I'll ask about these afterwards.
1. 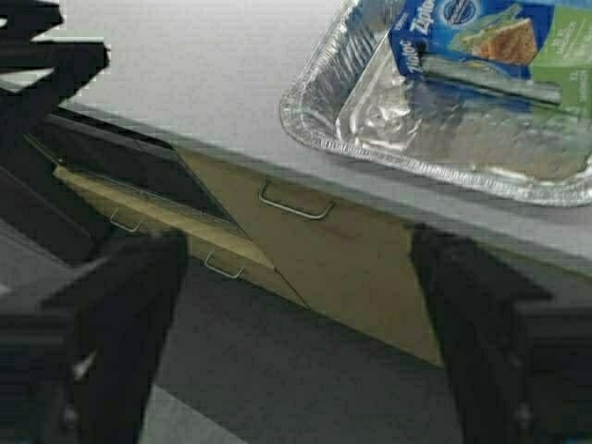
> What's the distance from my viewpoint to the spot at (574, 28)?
0.493 m.
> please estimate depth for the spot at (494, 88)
0.532 m.
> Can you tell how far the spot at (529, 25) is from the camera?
0.508 m.
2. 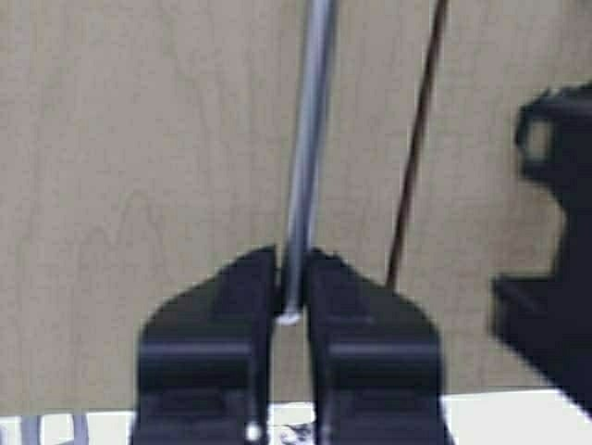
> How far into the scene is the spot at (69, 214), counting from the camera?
0.164 m.
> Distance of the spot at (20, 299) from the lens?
0.172 m.
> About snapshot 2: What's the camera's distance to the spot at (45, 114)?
0.154 m.
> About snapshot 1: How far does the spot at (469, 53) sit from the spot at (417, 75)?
0.068 m.
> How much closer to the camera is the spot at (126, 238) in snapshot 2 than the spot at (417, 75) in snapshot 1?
0.410 m.
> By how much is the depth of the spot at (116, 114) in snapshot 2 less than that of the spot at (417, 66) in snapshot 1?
0.411 m.
